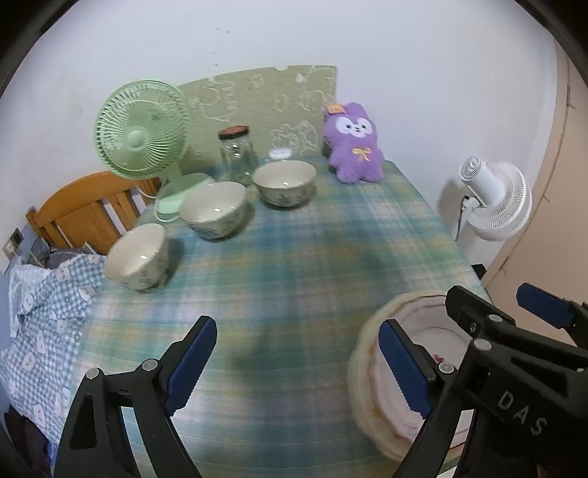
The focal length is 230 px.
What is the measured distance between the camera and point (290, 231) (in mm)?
394

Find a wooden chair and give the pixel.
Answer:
(84, 210)

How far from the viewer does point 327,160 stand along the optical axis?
0.582m

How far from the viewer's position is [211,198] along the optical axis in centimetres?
39.5

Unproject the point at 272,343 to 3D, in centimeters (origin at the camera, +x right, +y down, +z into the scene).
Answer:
(-2.9, 10.4, 25.7)

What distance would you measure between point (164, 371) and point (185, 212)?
0.342 meters

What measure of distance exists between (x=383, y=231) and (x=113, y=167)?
0.551m

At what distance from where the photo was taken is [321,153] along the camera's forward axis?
59.6cm

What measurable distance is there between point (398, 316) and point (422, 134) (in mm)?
609

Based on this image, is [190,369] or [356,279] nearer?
[190,369]

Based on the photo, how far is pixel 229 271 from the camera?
0.337 metres

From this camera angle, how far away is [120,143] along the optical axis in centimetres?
28.2

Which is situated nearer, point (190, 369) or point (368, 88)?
point (190, 369)

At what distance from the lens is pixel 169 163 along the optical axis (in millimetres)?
381

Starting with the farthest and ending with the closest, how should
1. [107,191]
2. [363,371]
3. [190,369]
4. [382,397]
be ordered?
1. [107,191]
2. [363,371]
3. [382,397]
4. [190,369]

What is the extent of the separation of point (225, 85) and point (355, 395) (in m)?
0.657

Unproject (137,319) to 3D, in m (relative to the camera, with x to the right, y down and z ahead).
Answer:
(-0.248, 0.098, 0.278)

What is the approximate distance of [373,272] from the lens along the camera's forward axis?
32.1cm

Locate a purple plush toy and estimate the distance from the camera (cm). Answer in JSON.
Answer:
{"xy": [355, 142], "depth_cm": 45.7}

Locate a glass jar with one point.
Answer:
(237, 154)

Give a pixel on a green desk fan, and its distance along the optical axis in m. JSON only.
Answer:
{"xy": [142, 141], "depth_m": 0.296}
